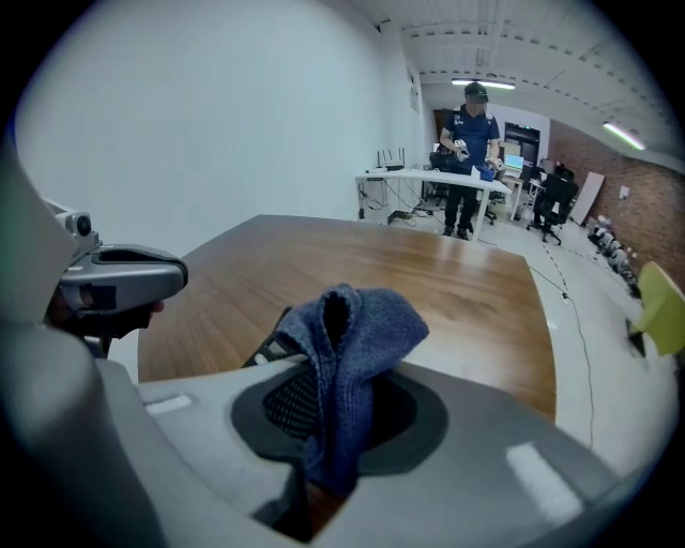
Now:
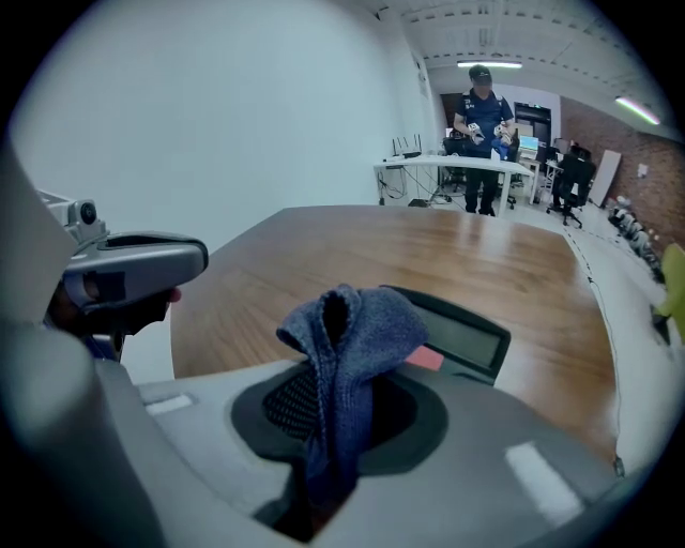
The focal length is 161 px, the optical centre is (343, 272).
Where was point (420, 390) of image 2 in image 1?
on the gripper
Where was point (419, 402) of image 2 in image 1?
on the gripper
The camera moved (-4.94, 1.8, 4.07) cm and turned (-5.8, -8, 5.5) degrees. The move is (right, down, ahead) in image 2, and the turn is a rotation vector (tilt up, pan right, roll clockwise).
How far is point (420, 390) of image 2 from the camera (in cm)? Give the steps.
In image 1: it moves with the camera, so can't triangulate
Estimated depth ≈ 5.6 cm
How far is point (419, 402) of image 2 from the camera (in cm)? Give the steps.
In image 1: it moves with the camera, so can't triangulate
Estimated depth ≈ 4.9 cm
